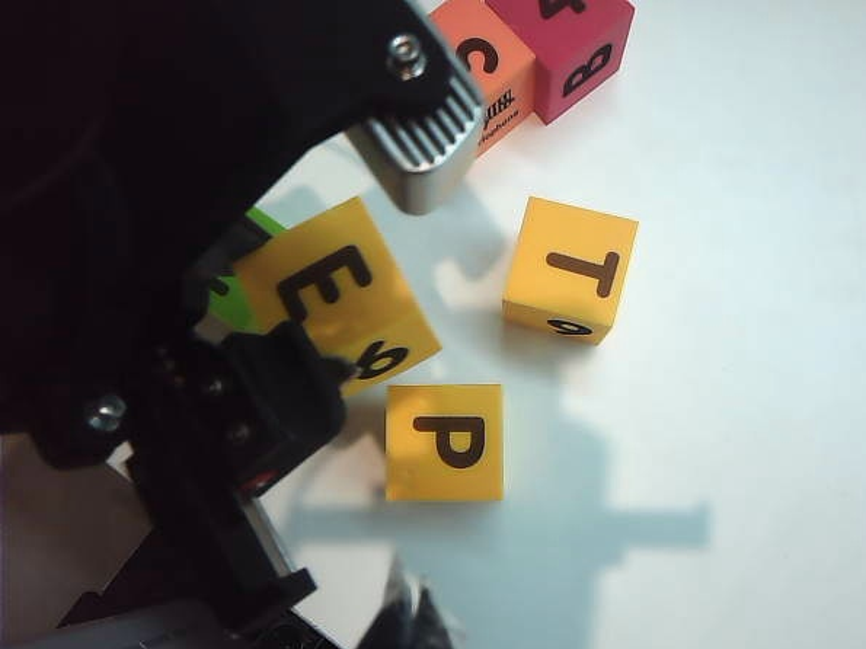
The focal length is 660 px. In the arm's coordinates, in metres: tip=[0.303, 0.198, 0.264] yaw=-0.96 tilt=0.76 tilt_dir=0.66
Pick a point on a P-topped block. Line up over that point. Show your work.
P-topped block: pixel (444, 440)
Going straight down, the gripper lands at: (482, 521)
Gap right in the picture ≈ -0.015 m
Gap up in the picture ≈ 0.036 m
Picture right, in the arm's axes = (cos(yaw), sin(yaw)) = (cos(-0.96), sin(-0.96)) = (0.574, -0.819)
Picture up, in the arm's axes = (-sin(yaw), cos(yaw)) = (0.819, 0.574)
Move = gap right · picture right + gap up · picture up = -0.015 · (0.574, -0.819) + 0.036 · (0.819, 0.574) = (0.021, 0.033) m
Target = tip + move = (0.303, 0.198) + (0.021, 0.033) = (0.324, 0.231) m
Distance to move = √(0.021² + 0.033²) = 0.039 m
Lined up before moving (within 0.02 m)? 0.039 ≥ 0.02, so no
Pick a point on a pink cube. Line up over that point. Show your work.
Pink cube: pixel (577, 37)
Going straight down, the gripper lands at: (482, 521)
Gap right in the picture ≈ 0.043 m
Gap up in the picture ≈ 0.224 m
Picture right, in the arm's axes = (cos(yaw), sin(yaw)) = (cos(-0.96), sin(-0.96)) = (0.574, -0.819)
Picture up, in the arm's axes = (-sin(yaw), cos(yaw)) = (0.819, 0.574)
Move = gap right · picture right + gap up · picture up = 0.043 · (0.574, -0.819) + 0.224 · (0.819, 0.574) = (0.208, 0.093) m
Target = tip + move = (0.303, 0.198) + (0.208, 0.093) = (0.511, 0.291) m
Distance to move = √(0.208² + 0.093²) = 0.228 m
Lined up before moving (within 0.02 m)? 0.228 ≥ 0.02, so no
